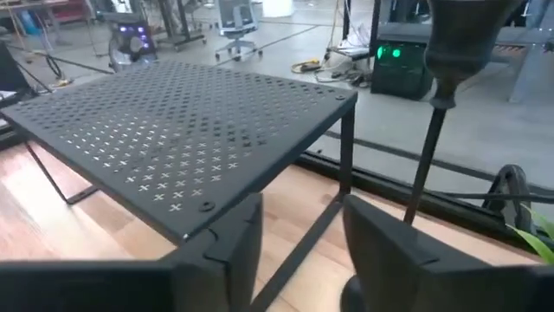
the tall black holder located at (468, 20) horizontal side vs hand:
Right
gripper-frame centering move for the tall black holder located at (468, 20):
Right: 6.0 centimeters, up: 6.7 centimeters
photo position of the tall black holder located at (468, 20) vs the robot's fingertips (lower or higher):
Higher
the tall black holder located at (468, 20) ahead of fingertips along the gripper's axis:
1.8 centimeters
